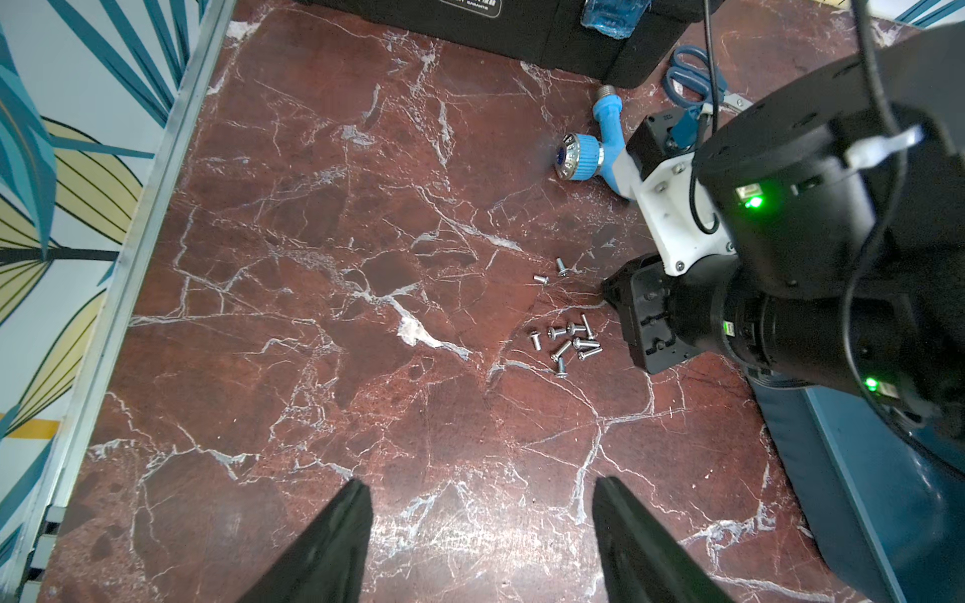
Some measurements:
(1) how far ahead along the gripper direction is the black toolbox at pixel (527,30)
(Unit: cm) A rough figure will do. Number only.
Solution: 33
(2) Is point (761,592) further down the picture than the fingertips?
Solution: yes
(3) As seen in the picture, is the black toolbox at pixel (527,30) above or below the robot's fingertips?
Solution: above
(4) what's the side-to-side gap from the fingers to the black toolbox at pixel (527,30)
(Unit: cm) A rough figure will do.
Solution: right by 4
